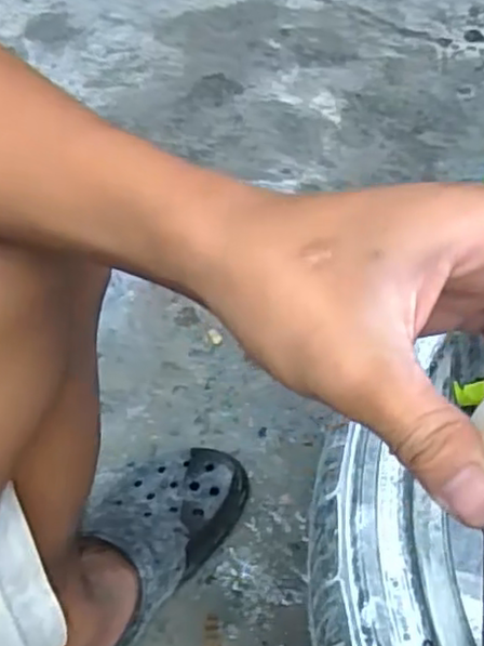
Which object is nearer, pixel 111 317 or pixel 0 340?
pixel 0 340

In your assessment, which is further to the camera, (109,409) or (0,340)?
(109,409)

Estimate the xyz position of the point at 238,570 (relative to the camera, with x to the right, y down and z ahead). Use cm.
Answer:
(-0.2, 24.0, 68.8)

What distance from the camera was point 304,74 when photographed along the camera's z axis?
108.8 centimetres

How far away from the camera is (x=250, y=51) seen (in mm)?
1098

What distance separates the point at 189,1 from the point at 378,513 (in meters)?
0.960

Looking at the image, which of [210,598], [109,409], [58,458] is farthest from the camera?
[109,409]

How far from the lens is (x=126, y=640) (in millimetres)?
624

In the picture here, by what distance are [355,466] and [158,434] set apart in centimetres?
34.5

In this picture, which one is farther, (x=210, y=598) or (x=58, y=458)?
(x=210, y=598)

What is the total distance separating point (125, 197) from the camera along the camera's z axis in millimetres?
255

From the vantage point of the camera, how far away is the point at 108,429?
79.3 centimetres

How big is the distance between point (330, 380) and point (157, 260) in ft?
0.252

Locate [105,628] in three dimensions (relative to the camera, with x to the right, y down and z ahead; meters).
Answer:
(-0.110, 0.251, 0.596)

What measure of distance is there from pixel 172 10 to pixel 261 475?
30.26 inches

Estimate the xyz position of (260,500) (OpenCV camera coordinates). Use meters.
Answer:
(0.021, 0.181, 0.726)

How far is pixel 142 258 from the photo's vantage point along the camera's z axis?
25.6cm

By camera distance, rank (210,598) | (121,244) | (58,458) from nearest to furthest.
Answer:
(121,244)
(58,458)
(210,598)

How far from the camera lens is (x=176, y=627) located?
0.664 metres

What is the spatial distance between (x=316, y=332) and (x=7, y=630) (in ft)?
0.880

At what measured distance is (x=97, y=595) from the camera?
607 mm

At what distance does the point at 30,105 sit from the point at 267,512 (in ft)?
1.714

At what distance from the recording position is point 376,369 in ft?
0.669
